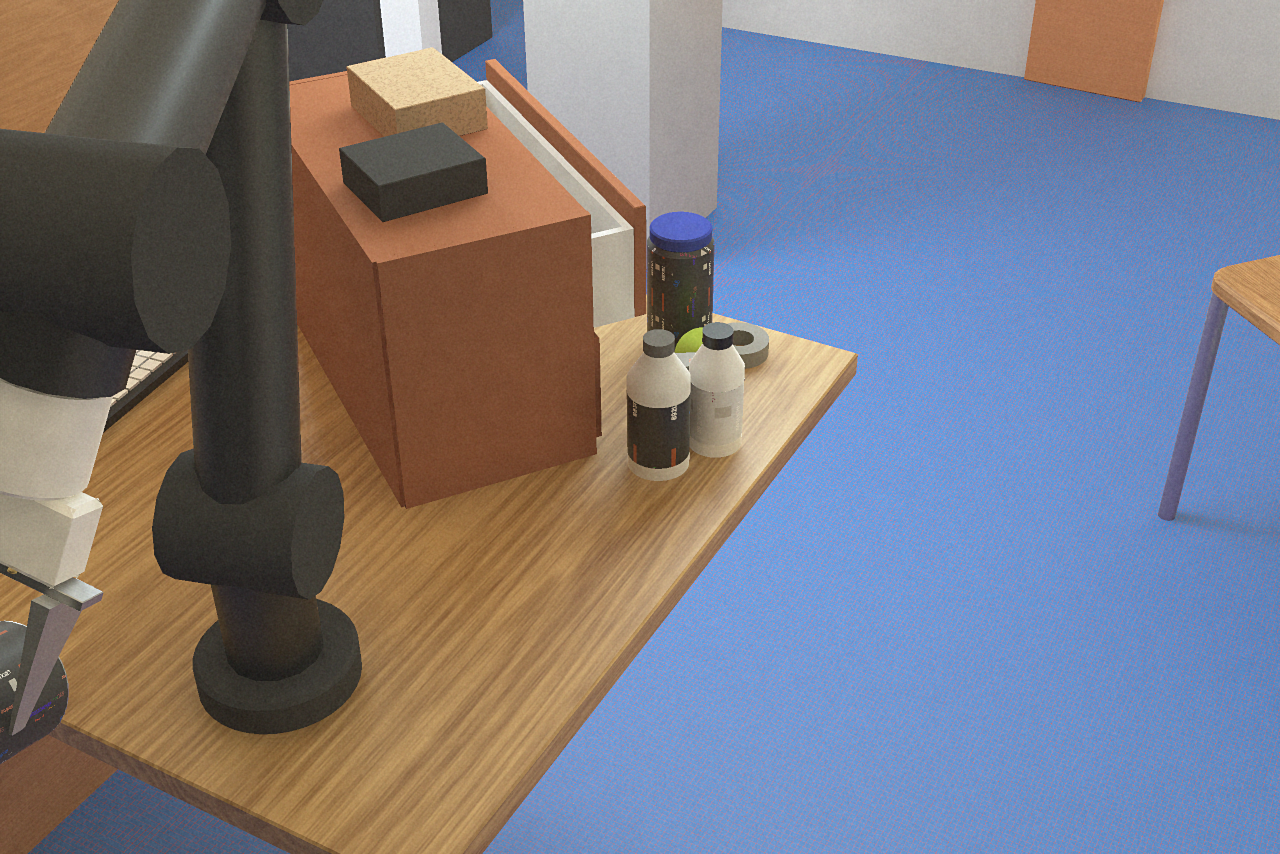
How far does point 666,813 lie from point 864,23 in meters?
2.67

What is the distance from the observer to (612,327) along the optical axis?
1.75 meters

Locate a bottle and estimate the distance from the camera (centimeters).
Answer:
(658, 410), 147.5 centimeters

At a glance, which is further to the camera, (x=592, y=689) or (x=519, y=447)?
(x=519, y=447)

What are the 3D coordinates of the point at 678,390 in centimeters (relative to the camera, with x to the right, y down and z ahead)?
(3.6, -3.4, 147.0)

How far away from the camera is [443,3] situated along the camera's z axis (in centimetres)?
403.1

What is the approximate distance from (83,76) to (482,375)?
639 mm

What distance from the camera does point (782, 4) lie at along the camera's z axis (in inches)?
166.52

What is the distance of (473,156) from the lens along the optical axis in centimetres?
141.7

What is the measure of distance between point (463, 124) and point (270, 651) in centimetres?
57.0

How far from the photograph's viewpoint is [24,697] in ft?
2.75

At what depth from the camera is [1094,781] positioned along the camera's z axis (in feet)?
7.00

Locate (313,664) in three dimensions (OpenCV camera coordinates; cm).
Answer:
(-26.6, 19.4, 127.3)

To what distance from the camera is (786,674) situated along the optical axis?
230.1 centimetres

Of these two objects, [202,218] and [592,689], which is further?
[592,689]

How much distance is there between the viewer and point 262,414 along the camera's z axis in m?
1.14

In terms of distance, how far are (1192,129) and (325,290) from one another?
2.85 metres

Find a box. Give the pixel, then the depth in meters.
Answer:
[413, 171], 1.393 meters

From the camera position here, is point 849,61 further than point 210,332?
Yes
